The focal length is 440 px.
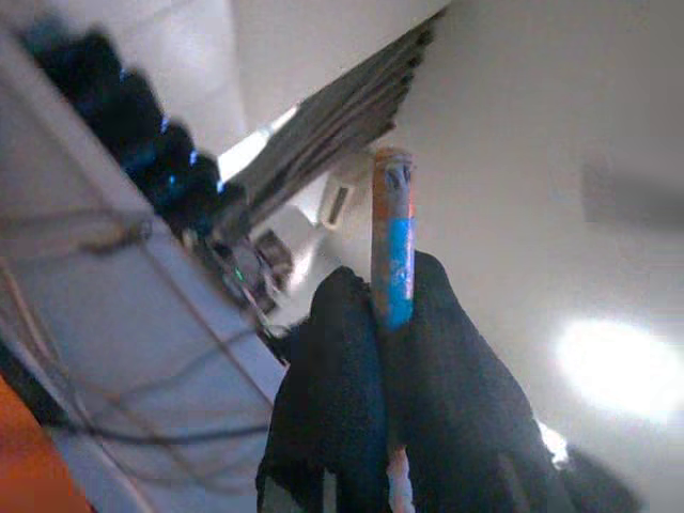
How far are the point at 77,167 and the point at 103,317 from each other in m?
0.190

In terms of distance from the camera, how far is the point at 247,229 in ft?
2.311

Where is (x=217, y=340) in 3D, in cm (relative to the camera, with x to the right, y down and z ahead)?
(-14.2, 9.3, 48.3)

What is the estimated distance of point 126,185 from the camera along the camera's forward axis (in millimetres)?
510

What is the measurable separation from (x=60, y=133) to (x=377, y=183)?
1.928ft

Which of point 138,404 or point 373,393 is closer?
point 373,393

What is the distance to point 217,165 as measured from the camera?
2.038 ft

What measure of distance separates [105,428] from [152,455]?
0.058 meters

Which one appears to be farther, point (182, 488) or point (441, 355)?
point (182, 488)

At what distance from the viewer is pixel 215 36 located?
0.865 metres

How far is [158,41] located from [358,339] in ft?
2.968

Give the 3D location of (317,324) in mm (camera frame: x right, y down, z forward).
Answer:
(-4, 11, 72)

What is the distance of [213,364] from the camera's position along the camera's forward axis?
1.616ft

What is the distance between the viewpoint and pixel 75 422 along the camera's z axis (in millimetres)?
446

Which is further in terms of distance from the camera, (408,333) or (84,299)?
(84,299)

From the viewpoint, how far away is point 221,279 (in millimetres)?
461

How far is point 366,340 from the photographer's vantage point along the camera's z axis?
6.8cm

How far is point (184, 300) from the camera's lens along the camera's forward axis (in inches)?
19.42

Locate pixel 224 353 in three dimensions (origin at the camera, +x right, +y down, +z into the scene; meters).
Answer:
(-0.134, 0.109, 0.486)

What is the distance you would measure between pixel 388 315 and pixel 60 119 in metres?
0.600
